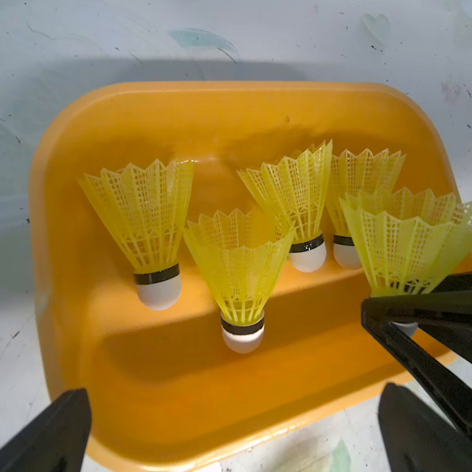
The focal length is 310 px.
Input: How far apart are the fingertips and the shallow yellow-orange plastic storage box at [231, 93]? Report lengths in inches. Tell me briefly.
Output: It measures 5 inches.
